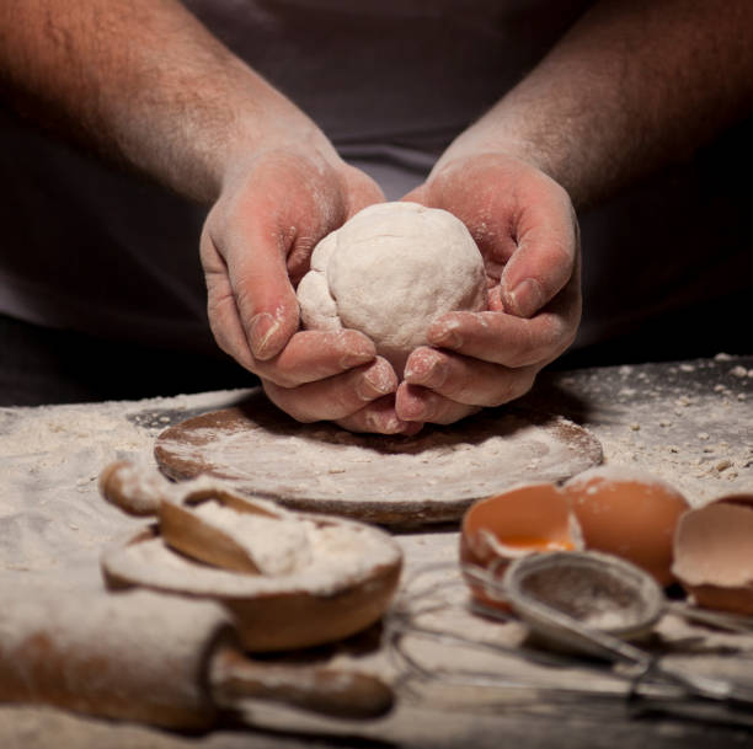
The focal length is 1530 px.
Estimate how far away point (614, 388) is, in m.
0.943
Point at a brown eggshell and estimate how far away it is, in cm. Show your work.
Position in the image: (514, 531)
Opposite edges: (462, 563), (567, 499)
Apparent size = √((567 − 462)² + (563 − 499)²) = 123 px
Physical size ≈ 4.9 cm
Distance = focal length × physical size / apparent size = 1530 × 4.9 / 123 = 61.0 cm
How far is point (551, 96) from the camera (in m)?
0.974
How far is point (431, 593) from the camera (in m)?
0.605
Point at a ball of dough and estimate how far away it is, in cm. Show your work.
Position in the image: (391, 276)
Opposite edges: (298, 300), (480, 253)
Apparent size = √((480 − 298)² + (300 − 253)²) = 188 px
Physical size ≈ 9.7 cm
Distance = focal length × physical size / apparent size = 1530 × 9.7 / 188 = 78.9 cm
